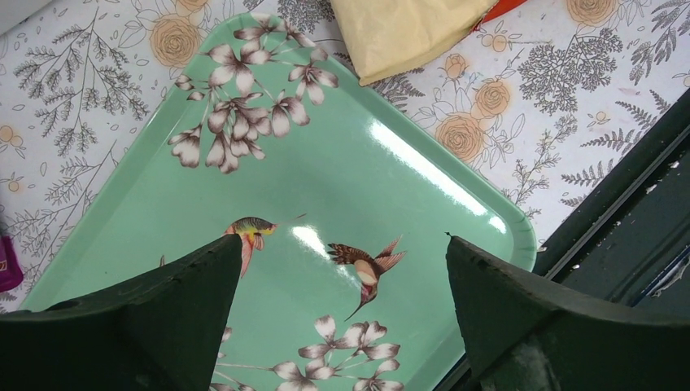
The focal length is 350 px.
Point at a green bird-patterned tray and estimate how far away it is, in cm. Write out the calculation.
Position in the image: (272, 142)
Edge pixels: (131, 148), (450, 367)
Size in the image = sqrt((450 - 131)^2 + (367 - 148)^2) = 387 px
Actual size ≈ 31.0 cm
Depth = focal length * actual size / size in the image = 350 * 31.0 / 387 = 28.0 cm
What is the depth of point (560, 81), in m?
0.276
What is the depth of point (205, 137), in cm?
27.6
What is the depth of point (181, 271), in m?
0.100
